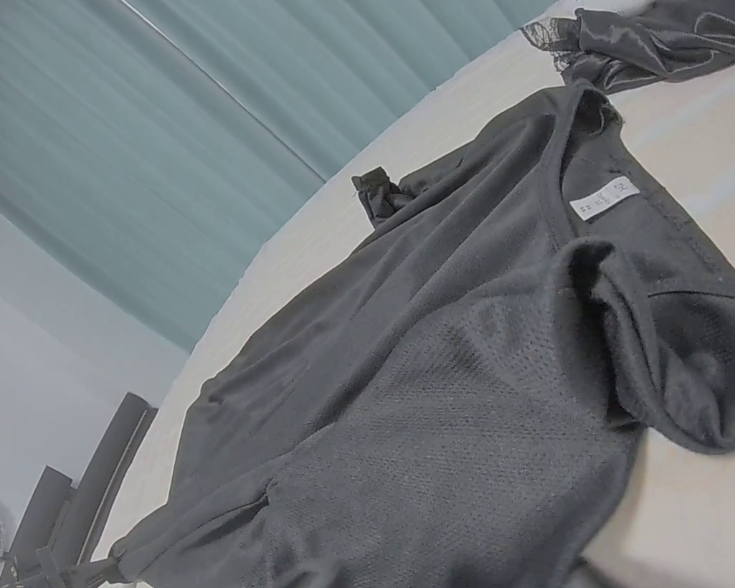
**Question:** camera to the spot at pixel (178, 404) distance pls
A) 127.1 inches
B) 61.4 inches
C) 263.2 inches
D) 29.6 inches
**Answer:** D

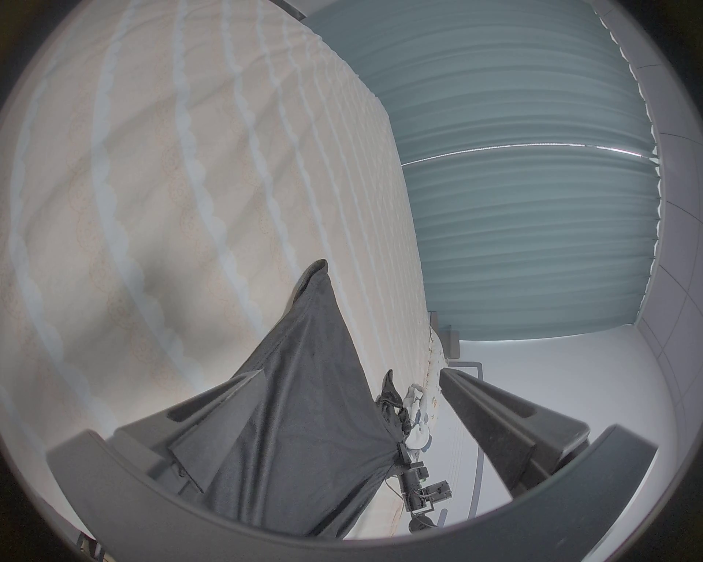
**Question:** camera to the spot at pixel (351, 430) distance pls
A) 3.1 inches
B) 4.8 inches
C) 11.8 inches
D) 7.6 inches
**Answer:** C

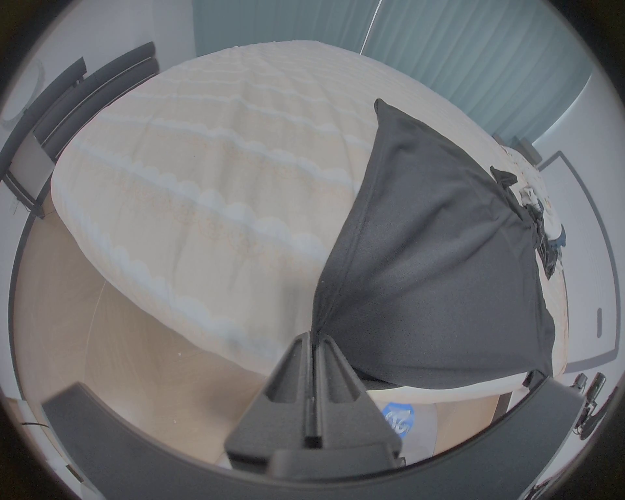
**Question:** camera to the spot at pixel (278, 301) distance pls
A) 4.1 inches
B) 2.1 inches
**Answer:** A

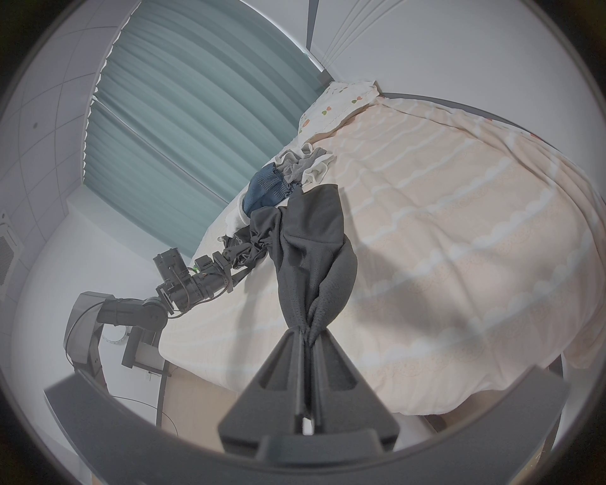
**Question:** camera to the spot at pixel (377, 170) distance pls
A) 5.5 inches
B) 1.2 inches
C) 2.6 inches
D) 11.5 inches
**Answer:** D

